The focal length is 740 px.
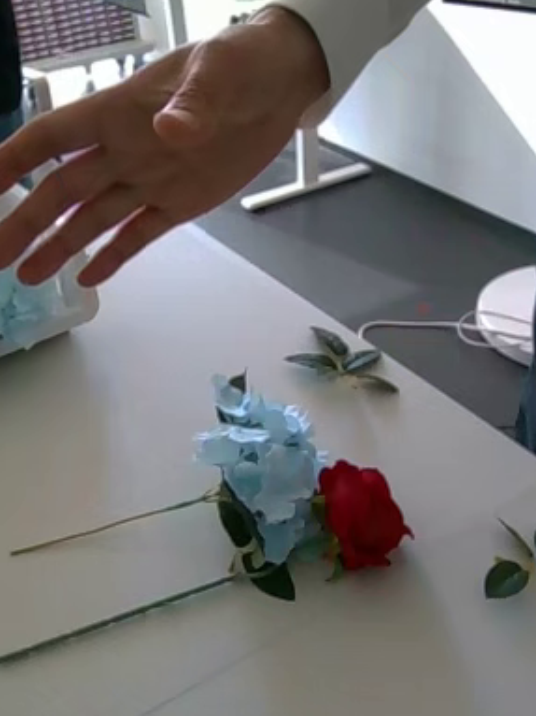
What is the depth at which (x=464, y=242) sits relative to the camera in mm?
2670

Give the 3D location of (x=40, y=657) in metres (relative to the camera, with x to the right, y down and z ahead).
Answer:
(-0.174, 0.228, 0.530)

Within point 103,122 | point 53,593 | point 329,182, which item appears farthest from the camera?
point 329,182

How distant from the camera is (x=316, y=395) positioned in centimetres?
78.2

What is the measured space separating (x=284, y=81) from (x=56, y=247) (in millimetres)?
160

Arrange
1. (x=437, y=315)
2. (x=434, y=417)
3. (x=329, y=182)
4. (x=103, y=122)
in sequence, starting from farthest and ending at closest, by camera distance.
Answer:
(x=329, y=182) → (x=437, y=315) → (x=434, y=417) → (x=103, y=122)

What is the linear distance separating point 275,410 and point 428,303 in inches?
71.60

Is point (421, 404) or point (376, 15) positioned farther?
point (421, 404)

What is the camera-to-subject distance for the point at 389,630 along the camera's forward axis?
538 mm

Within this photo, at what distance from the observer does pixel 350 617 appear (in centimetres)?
54.9

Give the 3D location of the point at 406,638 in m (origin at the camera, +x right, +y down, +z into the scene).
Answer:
(0.103, 0.208, 0.532)

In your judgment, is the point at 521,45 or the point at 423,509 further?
the point at 521,45

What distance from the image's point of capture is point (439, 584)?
573 millimetres

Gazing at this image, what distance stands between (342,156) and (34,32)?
7.387ft

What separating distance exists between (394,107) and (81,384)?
2477 mm

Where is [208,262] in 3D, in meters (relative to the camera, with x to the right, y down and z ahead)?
(-0.084, -0.130, 1.039)

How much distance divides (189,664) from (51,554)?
6.69 inches

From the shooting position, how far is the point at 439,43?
2679 mm

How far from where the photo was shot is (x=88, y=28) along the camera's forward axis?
14.871ft

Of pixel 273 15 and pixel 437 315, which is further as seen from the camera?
pixel 437 315

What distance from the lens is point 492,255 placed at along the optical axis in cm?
258.0

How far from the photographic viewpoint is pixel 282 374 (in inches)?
32.03
